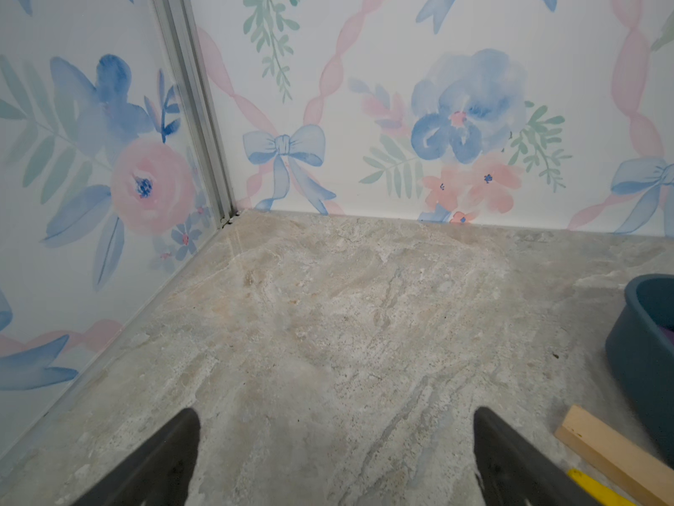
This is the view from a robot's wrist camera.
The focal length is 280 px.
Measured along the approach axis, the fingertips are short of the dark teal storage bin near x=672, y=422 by 56 millimeters.
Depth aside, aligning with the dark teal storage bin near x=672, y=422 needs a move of 218 millimeters right and 85 millimeters down.
